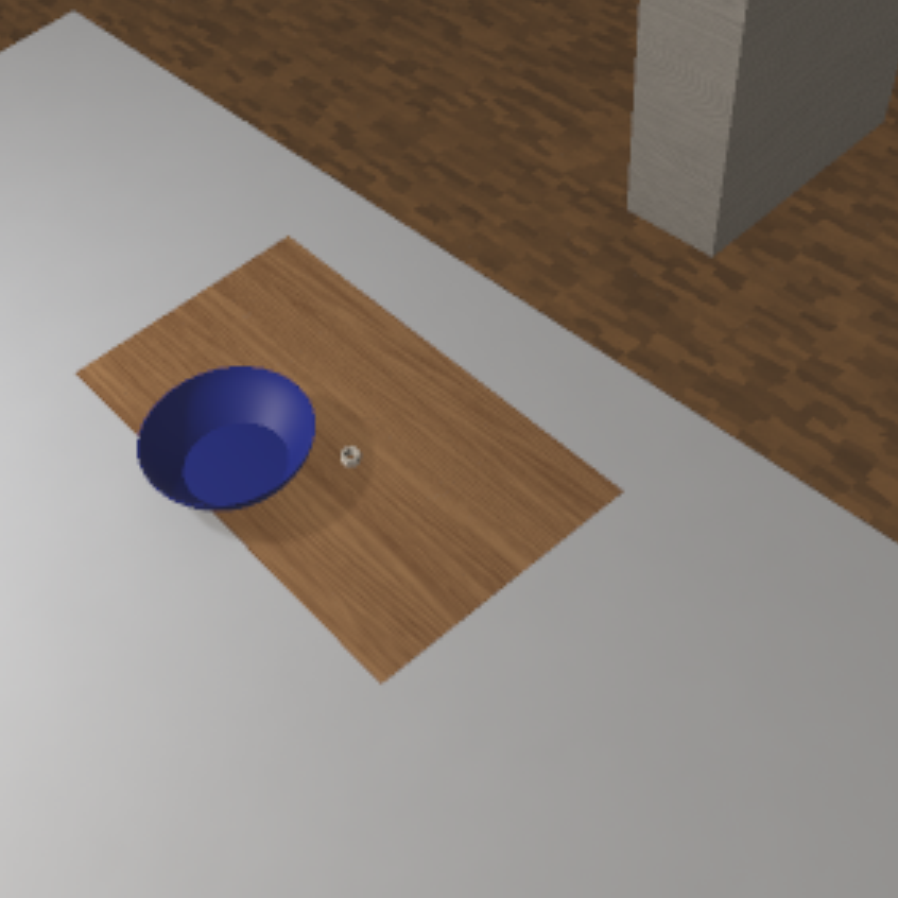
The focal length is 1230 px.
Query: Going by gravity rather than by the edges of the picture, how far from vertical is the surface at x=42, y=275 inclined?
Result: about 90 deg
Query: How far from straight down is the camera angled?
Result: about 39 deg
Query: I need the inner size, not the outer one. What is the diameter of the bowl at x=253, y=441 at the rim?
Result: about 156 mm
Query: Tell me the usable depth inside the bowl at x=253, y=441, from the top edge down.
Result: about 42 mm
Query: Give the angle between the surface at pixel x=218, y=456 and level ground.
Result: about 0 deg
